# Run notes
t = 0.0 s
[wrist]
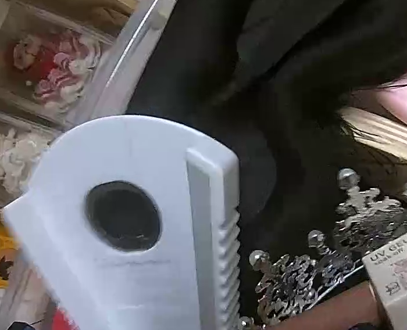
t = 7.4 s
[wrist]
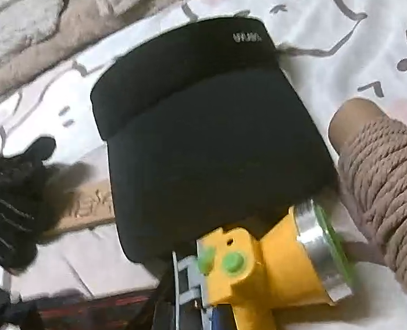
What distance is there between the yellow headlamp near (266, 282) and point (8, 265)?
That's roughly 248mm.

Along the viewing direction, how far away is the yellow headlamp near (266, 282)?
Its depth is about 149mm.

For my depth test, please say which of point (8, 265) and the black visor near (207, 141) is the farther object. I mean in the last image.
It's point (8, 265).

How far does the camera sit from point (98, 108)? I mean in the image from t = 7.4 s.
Somewhere near 289mm.

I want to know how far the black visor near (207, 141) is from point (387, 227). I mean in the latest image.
Just about 118mm.

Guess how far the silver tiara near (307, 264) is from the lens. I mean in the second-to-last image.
About 121mm from the camera.

